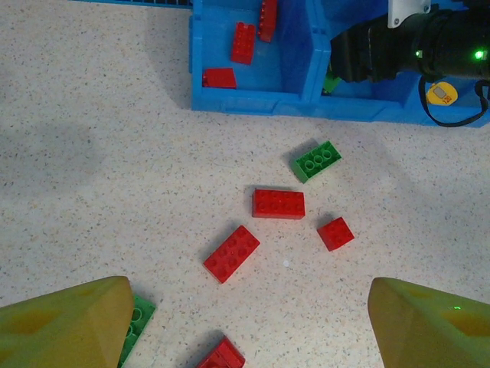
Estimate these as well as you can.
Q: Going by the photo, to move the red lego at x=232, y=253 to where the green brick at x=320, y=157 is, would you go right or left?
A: right
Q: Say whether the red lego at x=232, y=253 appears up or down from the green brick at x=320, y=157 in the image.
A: down
